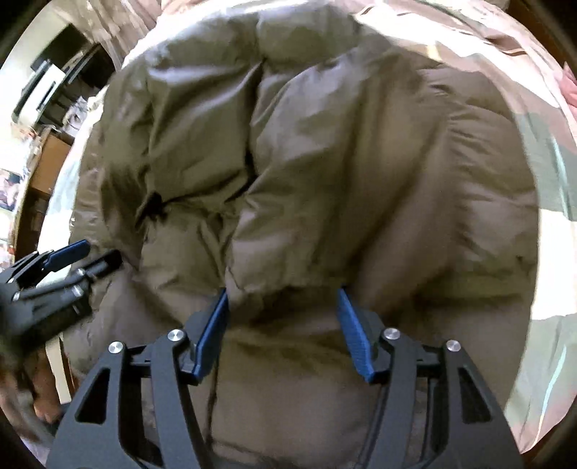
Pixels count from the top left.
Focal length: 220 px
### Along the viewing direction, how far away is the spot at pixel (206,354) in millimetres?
75

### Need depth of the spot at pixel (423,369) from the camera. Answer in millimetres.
60

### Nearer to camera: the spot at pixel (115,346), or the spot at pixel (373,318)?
spot at pixel (115,346)

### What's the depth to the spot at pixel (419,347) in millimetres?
68

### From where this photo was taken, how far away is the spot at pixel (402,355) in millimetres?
62

